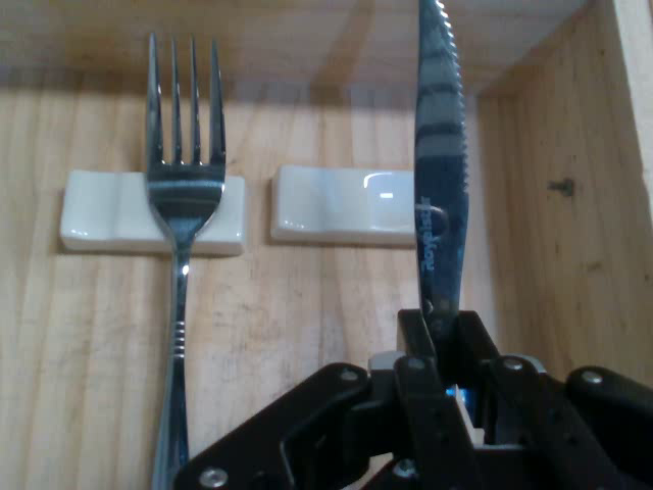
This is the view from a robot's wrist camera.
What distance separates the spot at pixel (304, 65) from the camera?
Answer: Approx. 28.6 cm.
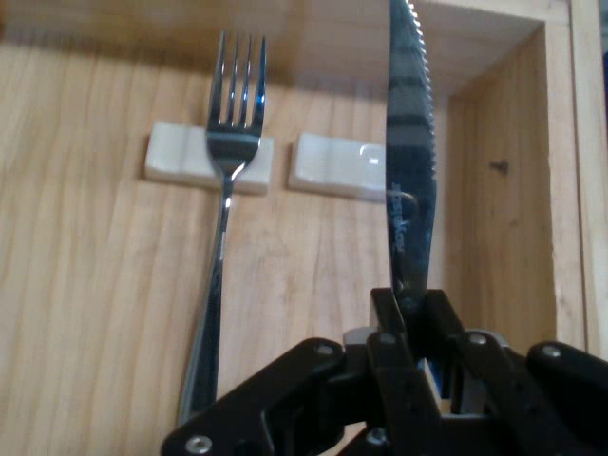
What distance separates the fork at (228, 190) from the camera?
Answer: Approx. 33.2 cm.
